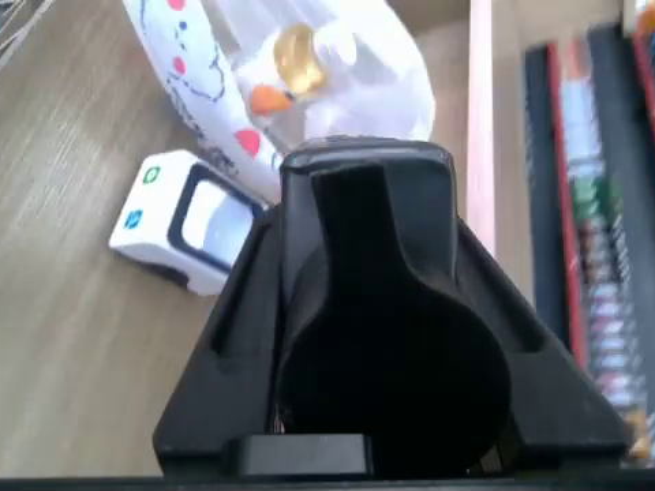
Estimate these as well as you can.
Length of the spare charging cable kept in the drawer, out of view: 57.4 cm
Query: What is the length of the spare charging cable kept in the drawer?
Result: 57.4 cm
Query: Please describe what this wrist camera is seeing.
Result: A black gripper fills the lower middle of the view, above a wood-look surface. Beyond it are a small white device with a dark-framed window and a clear plastic bag with a snowman pattern, holding gold and orange items. On the right, past a pale pink edge, are blurry dark and red shapes with a strip of mixed colours.
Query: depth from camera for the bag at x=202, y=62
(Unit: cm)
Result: 35.0
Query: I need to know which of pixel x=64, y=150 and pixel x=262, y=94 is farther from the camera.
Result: pixel x=262, y=94
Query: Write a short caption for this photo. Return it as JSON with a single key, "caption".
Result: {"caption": "A black gripper over a wood-look surface, near a white device and a clear patterned bag"}
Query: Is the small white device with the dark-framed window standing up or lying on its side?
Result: Lying on its side
